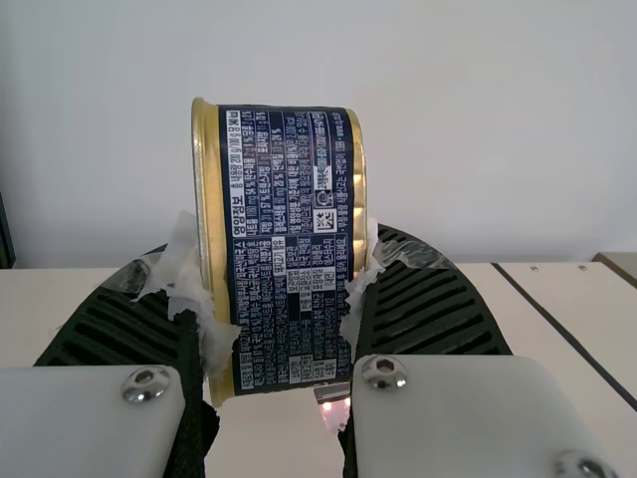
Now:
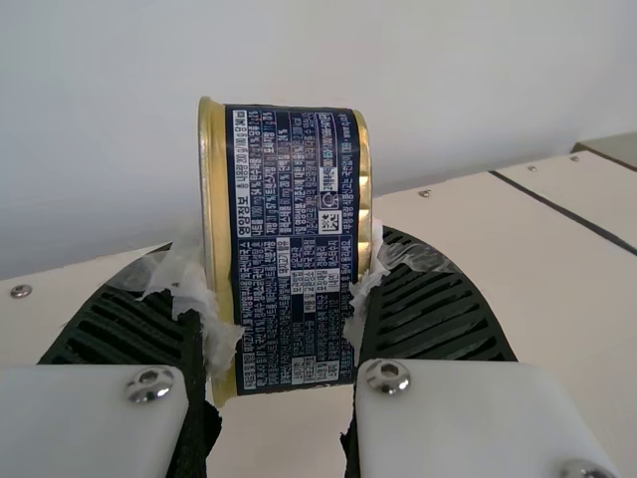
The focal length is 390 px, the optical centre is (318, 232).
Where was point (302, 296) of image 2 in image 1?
moved
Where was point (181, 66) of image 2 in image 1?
hidden
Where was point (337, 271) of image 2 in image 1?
moved
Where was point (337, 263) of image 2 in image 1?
moved
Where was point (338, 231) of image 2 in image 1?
moved
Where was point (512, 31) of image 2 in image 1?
[520, 158]
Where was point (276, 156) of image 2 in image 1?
moved
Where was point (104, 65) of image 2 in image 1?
hidden
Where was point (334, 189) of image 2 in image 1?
moved
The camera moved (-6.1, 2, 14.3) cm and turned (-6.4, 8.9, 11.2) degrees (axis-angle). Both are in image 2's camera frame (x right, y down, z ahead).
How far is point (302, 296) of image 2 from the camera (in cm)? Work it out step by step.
In image 1: it moved, so can't triangulate
Estimated depth ≈ 10.8 cm
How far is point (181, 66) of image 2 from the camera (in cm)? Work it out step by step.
In image 1: hidden, so can't triangulate
Estimated depth ≈ 33.4 cm
